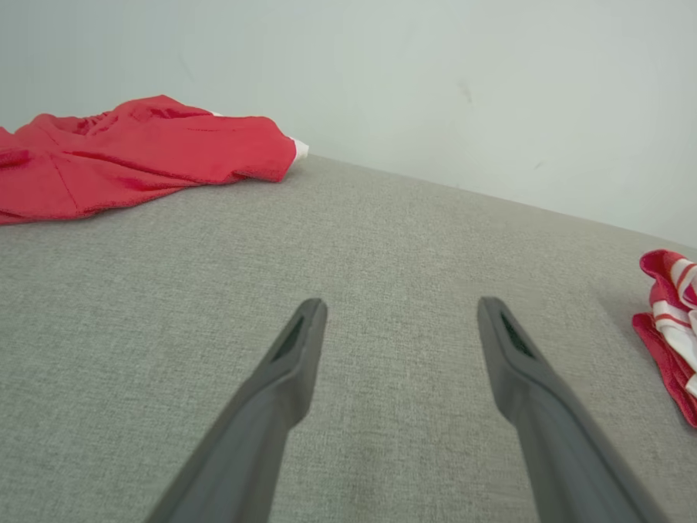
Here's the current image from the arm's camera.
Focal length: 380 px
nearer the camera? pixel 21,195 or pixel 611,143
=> pixel 21,195
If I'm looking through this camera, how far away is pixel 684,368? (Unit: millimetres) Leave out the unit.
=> 211
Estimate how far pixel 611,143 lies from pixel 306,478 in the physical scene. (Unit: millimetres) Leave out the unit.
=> 676
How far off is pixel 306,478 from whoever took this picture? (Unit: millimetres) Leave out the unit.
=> 160
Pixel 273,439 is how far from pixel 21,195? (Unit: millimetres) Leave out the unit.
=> 274
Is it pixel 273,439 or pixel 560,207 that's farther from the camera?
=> pixel 560,207
